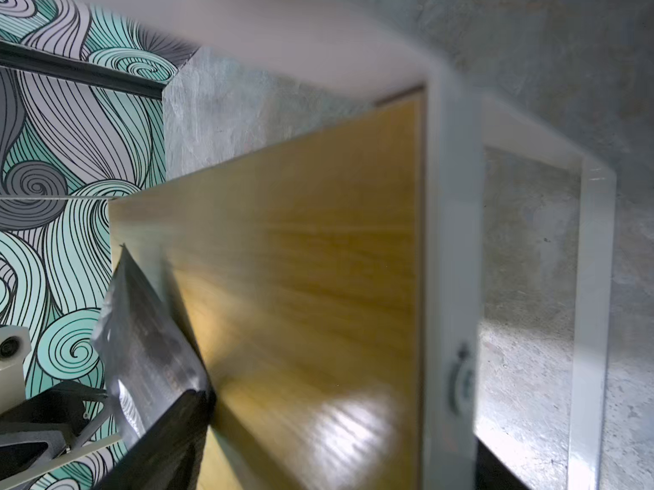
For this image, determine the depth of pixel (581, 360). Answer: Approx. 6.1 inches
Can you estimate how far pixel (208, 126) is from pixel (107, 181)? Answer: Approx. 13.8 inches
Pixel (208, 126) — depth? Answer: Approx. 16.2 inches
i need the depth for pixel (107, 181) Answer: Approx. 23.0 inches
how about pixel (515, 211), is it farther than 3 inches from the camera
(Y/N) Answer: Y
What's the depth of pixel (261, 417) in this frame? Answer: Approx. 2.9 inches
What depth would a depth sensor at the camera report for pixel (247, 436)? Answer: Approx. 3.1 inches
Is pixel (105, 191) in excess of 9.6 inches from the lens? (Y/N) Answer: Y
